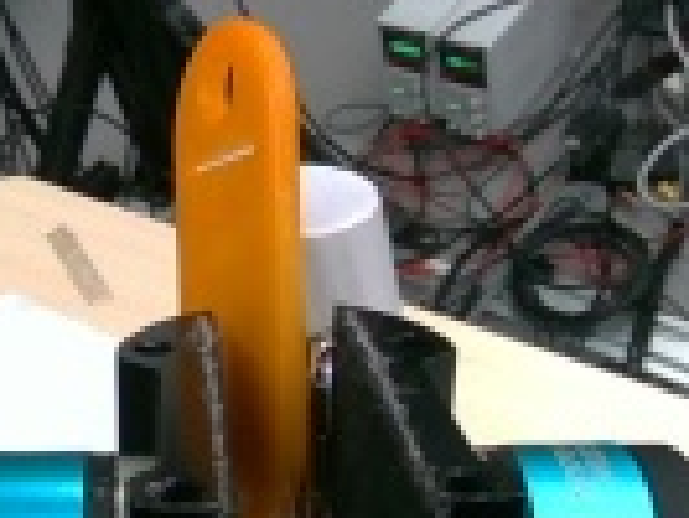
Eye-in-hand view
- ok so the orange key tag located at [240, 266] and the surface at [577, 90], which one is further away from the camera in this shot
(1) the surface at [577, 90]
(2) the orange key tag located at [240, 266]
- 1
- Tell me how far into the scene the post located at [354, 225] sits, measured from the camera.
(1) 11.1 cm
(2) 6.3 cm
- 1
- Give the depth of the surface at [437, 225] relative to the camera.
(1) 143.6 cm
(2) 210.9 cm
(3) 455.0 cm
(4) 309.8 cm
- 1
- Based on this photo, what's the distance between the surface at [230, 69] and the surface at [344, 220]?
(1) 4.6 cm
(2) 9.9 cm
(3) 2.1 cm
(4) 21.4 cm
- 3
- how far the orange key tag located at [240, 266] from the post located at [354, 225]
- 1.2 cm.
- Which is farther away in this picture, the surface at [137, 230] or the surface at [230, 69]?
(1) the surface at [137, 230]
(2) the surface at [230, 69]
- 1
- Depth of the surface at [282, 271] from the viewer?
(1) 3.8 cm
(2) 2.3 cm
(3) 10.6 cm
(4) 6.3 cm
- 3
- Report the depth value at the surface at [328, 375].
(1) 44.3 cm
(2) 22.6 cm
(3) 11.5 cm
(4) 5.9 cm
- 3
